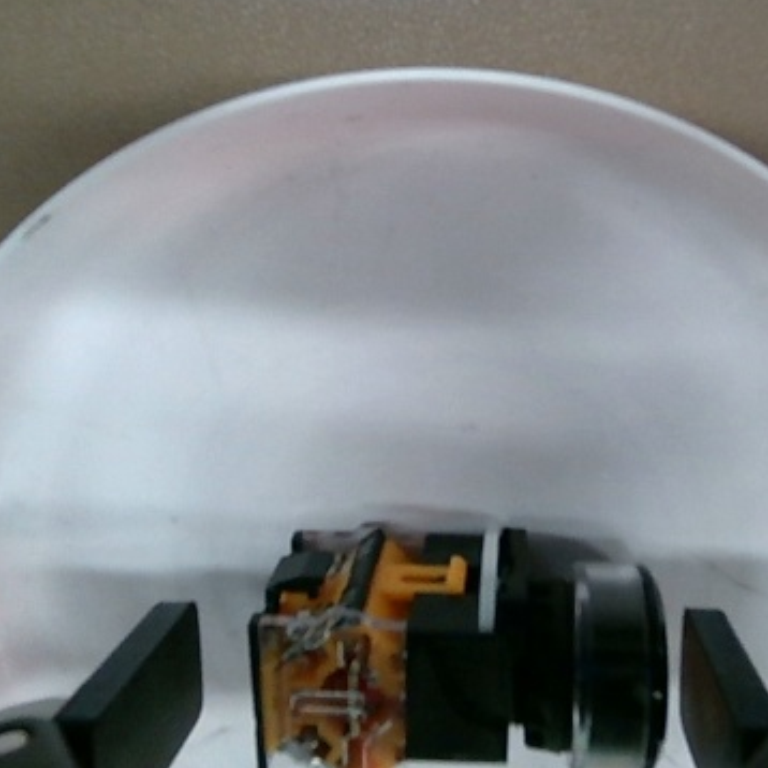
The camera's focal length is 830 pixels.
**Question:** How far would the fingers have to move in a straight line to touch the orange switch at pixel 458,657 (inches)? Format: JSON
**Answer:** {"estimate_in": 1.2}

